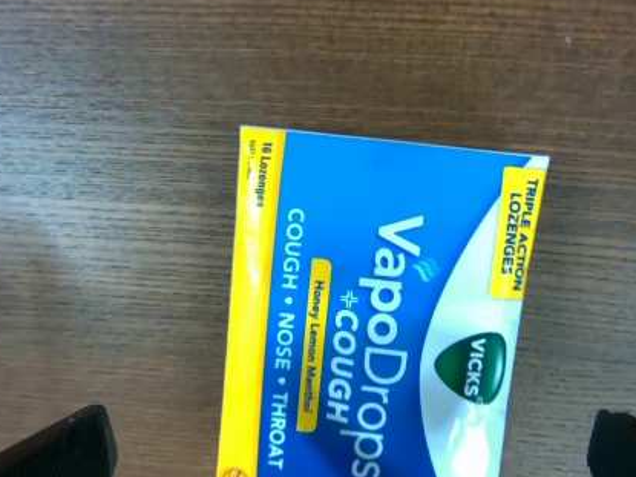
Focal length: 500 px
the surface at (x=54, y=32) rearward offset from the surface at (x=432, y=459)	0.033 meters
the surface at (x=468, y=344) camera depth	0.132 meters
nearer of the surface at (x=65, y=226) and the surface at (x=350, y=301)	the surface at (x=350, y=301)
